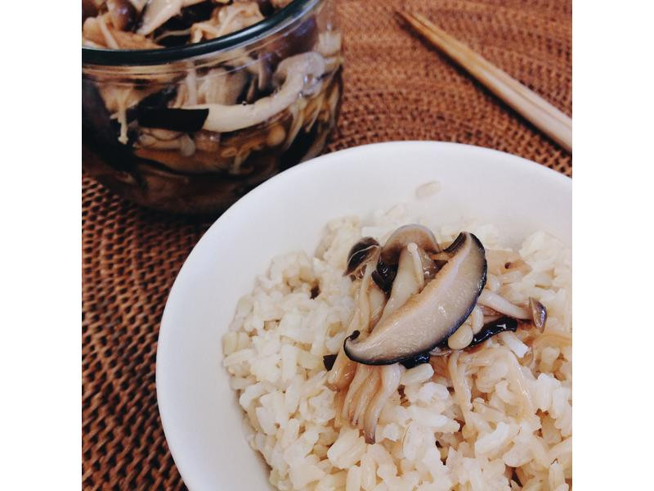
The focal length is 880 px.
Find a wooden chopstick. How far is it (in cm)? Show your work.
Location: (497, 81)
Edge pixels: (397, 11), (571, 137)
Size in pixels = sqrt((571 - 397)^2 + (137 - 11)^2) = 215 px
Actual size: about 9.4 cm
Depth = focal length * actual size / size in pixels = 880 * 9.4 / 215 = 38.5 cm
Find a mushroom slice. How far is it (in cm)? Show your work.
Location: (272, 104)
Edge pixels: (208, 130), (323, 63)
Size in pixels = sqrt((323 - 208)^2 + (130 - 63)^2) = 133 px
Actual size: about 4.5 cm
Depth = focal length * actual size / size in pixels = 880 * 4.5 / 133 = 29.8 cm
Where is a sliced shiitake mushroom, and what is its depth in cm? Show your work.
Location: (427, 309)
Edge pixels: (365, 363), (484, 257)
Size in pixels = sqrt((484 - 365)^2 + (363 - 257)^2) = 159 px
Actual size: about 4.5 cm
Depth = focal length * actual size / size in pixels = 880 * 4.5 / 159 = 24.9 cm
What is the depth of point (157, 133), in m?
0.29
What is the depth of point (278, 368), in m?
0.27
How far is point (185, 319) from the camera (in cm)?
26.1
